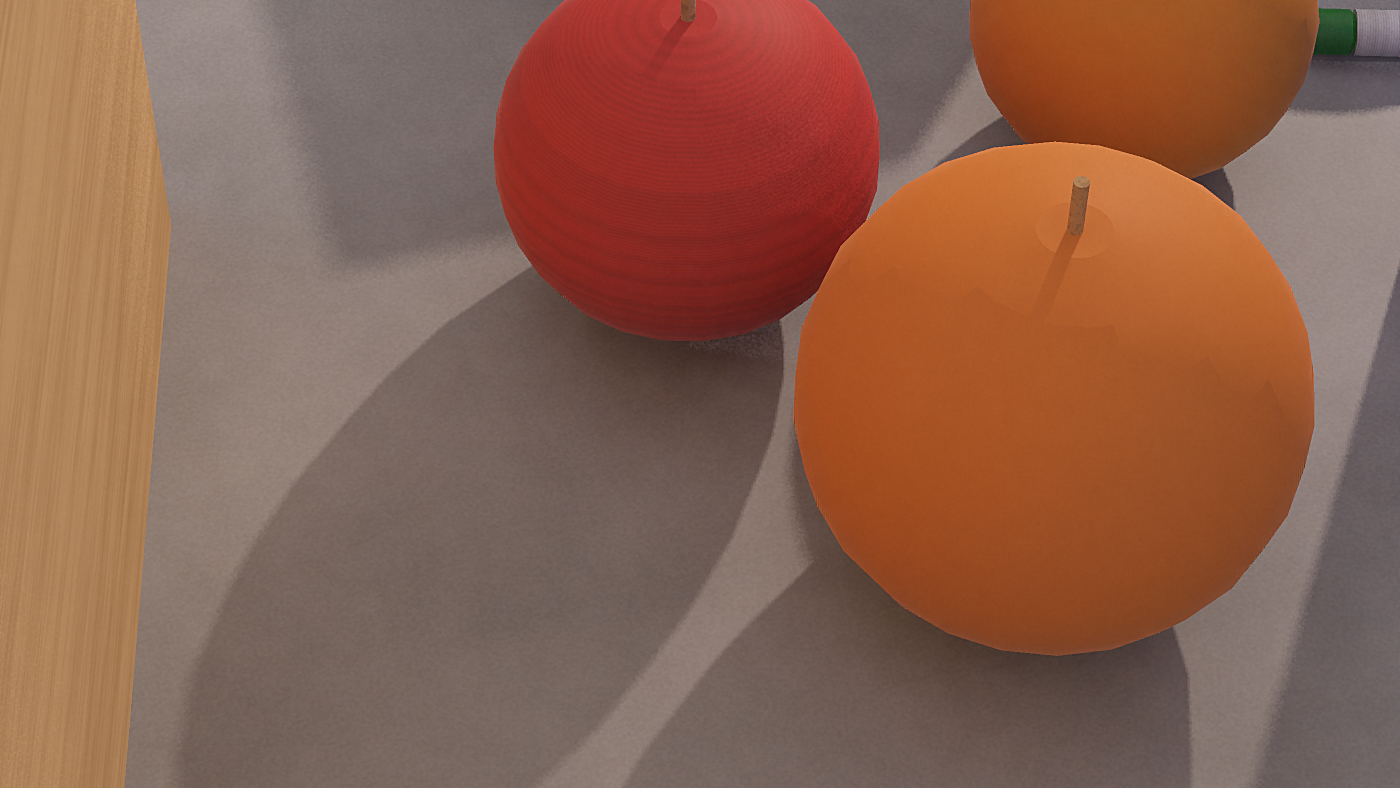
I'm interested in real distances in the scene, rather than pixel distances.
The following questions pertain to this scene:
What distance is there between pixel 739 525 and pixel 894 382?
0.07m

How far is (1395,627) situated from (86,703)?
0.21 m

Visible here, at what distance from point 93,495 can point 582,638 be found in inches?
3.48

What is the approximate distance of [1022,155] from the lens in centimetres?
50.6

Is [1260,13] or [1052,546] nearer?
[1052,546]

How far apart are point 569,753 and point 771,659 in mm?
38

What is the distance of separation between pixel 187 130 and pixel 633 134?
11.7 cm

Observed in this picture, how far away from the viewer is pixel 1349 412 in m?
0.57

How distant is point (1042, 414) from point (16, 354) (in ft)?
0.49

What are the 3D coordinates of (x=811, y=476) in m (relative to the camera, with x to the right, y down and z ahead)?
(0.018, 0.013, 0.511)

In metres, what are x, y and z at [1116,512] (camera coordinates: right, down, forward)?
(0.062, 0.018, 0.480)

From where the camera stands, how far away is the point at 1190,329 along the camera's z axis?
48.3 cm

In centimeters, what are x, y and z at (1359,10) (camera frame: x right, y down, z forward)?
(12.8, -7.4, 62.4)

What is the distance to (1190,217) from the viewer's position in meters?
0.50

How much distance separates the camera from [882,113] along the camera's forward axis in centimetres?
61.6

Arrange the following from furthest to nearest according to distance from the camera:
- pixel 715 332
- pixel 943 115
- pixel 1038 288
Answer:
pixel 943 115 → pixel 715 332 → pixel 1038 288

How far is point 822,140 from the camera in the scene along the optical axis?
540 mm

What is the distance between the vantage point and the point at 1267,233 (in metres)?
0.60

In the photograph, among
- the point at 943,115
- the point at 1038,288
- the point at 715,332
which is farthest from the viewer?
the point at 943,115

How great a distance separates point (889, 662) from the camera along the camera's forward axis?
530 millimetres

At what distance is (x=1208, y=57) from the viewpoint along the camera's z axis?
563mm

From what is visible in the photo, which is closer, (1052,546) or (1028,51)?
(1052,546)
